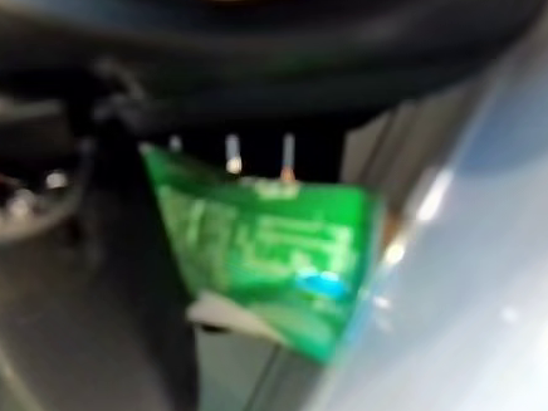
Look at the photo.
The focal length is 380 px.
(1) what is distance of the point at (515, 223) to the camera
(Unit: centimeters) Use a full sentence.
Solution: Looking through the camera, the point at (515, 223) is about 14.0 cm away.
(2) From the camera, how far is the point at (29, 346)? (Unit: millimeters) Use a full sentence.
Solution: The z-distance from the camera to the point at (29, 346) is 60 mm.
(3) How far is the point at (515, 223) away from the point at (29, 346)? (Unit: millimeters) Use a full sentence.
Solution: A straight line from the point at (515, 223) to the point at (29, 346) would be 149 mm long.
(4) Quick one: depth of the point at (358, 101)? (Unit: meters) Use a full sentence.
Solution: The distance between the lens and the point at (358, 101) is 0.062 m.
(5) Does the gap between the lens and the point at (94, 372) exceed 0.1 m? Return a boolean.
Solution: false
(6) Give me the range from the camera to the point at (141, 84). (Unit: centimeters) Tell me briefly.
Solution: The point at (141, 84) sits 5.4 cm from the camera.
